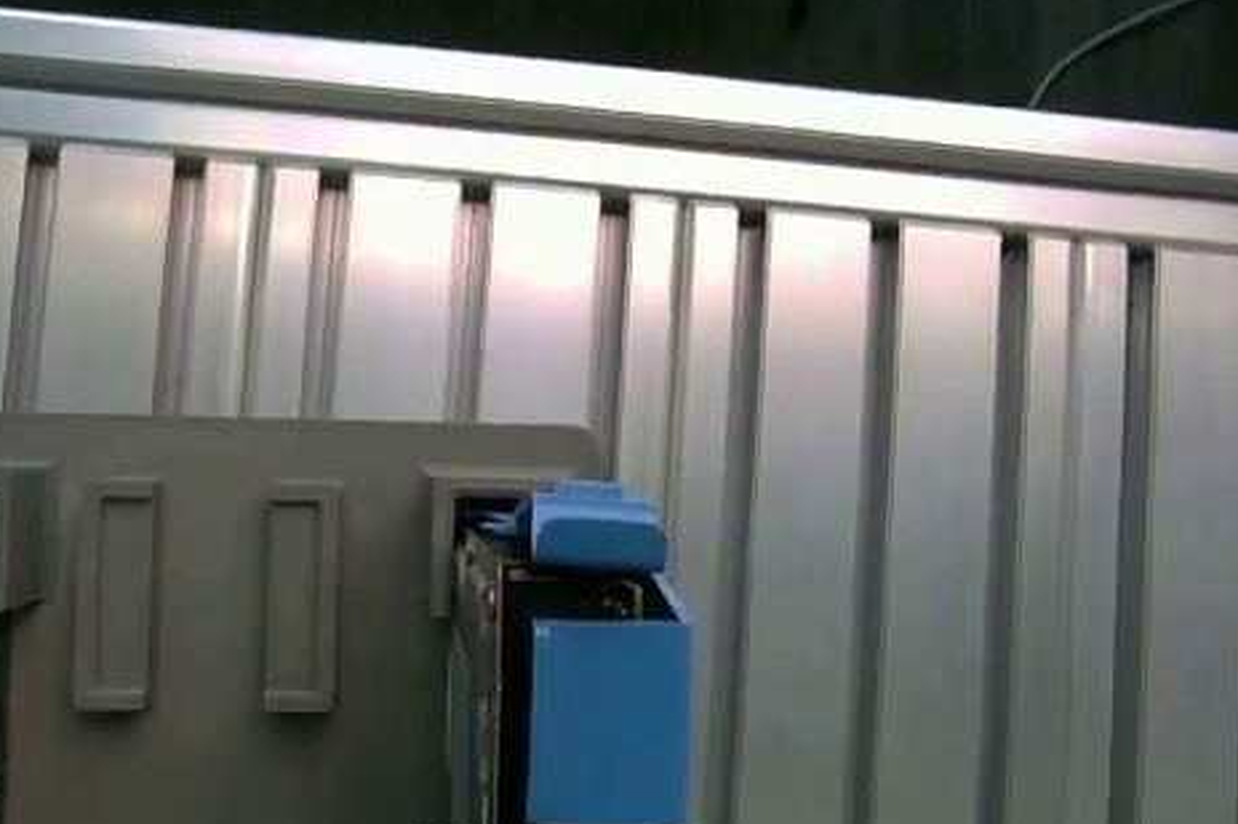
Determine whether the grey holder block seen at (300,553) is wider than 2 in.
nope
